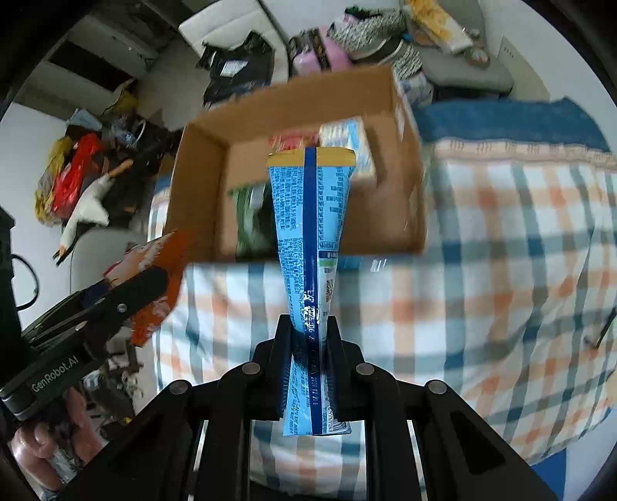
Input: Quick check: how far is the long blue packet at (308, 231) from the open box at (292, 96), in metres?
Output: about 0.317 metres
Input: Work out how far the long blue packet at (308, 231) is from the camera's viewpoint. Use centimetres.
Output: about 9.2 centimetres
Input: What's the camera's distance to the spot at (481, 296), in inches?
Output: about 10.0 inches
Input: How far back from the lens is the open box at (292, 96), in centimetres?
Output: about 30.2 centimetres
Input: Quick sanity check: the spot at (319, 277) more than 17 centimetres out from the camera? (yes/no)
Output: no
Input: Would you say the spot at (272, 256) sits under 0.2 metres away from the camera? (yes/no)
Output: no
